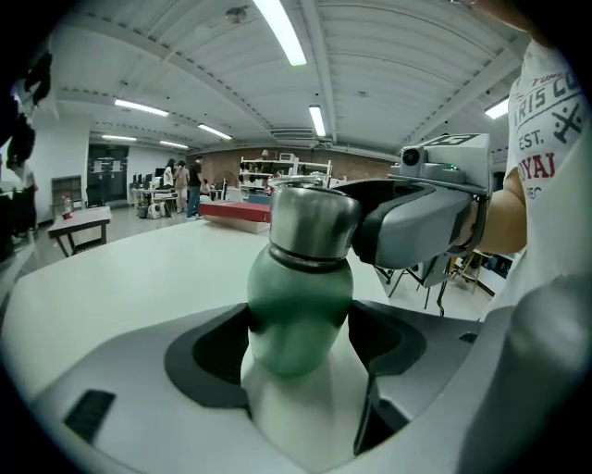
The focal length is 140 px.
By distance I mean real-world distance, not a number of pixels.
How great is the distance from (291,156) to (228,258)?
4.376 meters

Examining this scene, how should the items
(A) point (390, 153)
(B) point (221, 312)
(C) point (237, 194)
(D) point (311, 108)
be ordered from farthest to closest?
(A) point (390, 153) → (C) point (237, 194) → (D) point (311, 108) → (B) point (221, 312)

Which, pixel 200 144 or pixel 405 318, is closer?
pixel 405 318

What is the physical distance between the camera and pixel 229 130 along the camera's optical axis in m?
3.675

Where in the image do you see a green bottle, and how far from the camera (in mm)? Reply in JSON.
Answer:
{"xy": [298, 305], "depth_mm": 76}

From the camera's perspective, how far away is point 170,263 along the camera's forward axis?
197mm

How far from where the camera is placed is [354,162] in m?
3.778

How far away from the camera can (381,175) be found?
3.672 m

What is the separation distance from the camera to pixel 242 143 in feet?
13.839

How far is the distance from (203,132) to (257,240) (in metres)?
5.621

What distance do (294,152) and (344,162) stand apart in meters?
1.603

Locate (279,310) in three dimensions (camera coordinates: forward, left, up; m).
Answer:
(0.079, 0.010, -0.046)

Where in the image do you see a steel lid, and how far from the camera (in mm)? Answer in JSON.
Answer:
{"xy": [313, 222], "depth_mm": 65}

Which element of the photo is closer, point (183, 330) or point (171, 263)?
point (183, 330)

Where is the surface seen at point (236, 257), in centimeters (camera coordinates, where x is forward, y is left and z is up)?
(26.1, 11.9, -4.3)

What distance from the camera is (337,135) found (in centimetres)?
345.6

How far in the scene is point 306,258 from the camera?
7.3cm

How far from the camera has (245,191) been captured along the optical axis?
14.517ft

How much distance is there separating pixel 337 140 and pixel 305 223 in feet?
16.050
